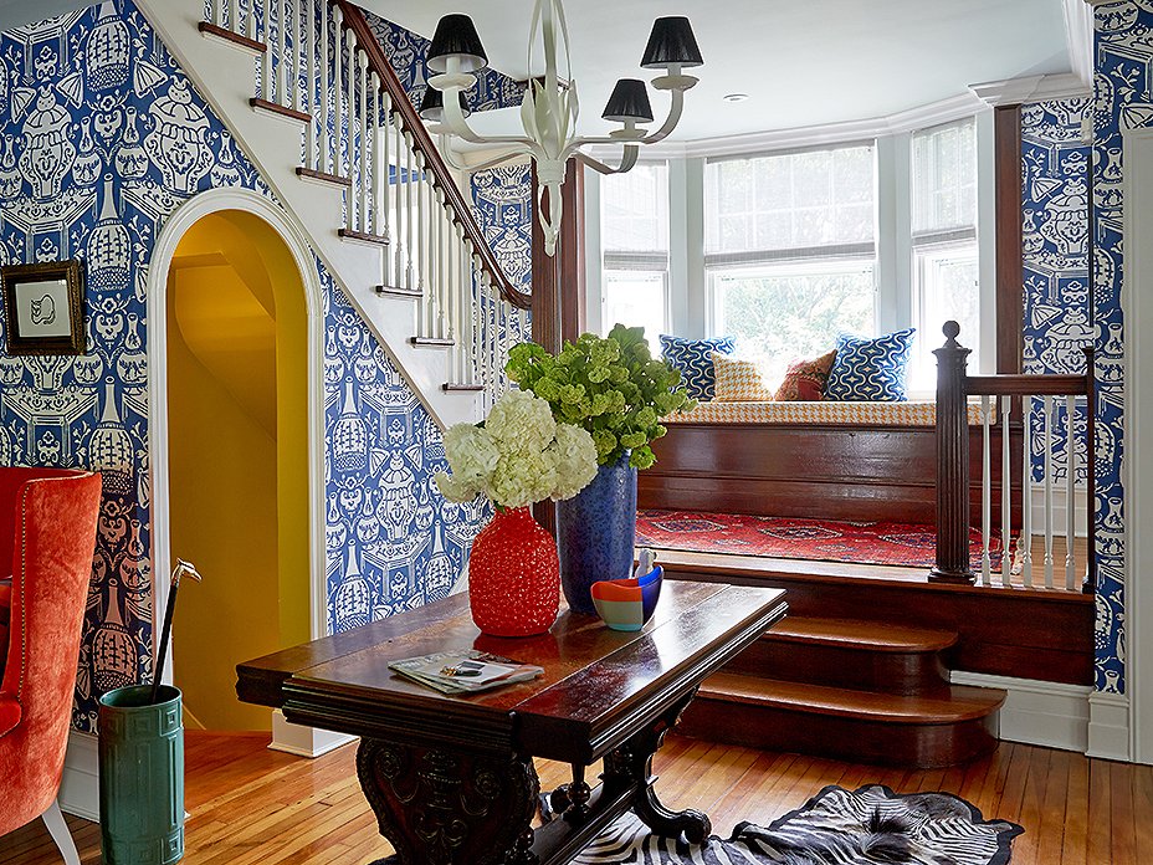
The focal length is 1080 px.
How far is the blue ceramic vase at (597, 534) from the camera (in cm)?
250.6
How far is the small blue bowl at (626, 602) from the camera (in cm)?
233.6
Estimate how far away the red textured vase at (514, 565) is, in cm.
226.2
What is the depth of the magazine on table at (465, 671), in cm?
196.2
